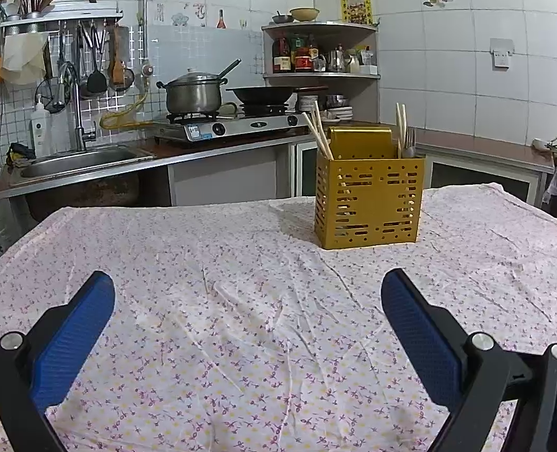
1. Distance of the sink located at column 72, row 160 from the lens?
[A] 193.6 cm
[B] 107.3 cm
B
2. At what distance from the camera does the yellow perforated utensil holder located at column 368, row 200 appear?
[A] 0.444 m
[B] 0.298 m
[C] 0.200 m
A
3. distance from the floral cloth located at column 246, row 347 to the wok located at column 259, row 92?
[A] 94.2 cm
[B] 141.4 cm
B
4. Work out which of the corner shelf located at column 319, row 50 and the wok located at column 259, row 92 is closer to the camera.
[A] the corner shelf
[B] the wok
B
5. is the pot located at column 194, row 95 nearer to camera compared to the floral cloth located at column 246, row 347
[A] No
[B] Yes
A
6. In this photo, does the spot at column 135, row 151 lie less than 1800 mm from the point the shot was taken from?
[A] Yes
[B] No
A
